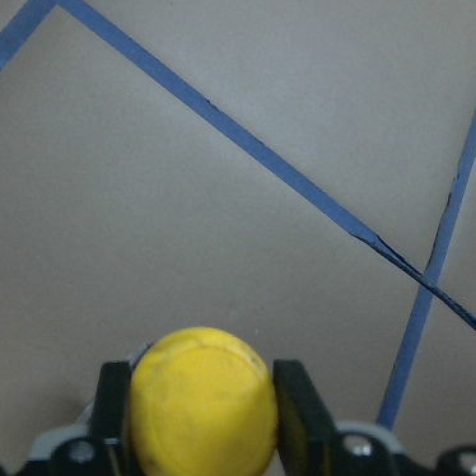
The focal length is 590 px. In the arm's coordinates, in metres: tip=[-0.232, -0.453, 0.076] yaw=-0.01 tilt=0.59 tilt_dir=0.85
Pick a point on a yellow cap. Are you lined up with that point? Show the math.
Yellow cap: pixel (203, 414)
Going straight down, the gripper lands at: (200, 397)
Offset right in the picture ≈ -0.007 m
Offset up in the picture ≈ -0.004 m
Picture right, in the arm's axes = (cos(yaw), sin(yaw)) = (cos(-0.01), sin(-0.01)) = (1.000, -0.010)
Picture up, in the arm's axes = (-sin(yaw), cos(yaw)) = (0.010, 1.000)
Move = offset right × picture right + offset up × picture up = -0.007 × (1.000, -0.010) + (-0.004) × (0.010, 1.000) = (-0.007, -0.004) m
New position = tip + move = (-0.232, -0.453) + (-0.007, -0.004) = (-0.239, -0.457) m
Length of the move = √((-0.007)² + (-0.004)²) = 0.008 m
Lined up (within 0.02 m)? 0.008 < 0.02, so yes
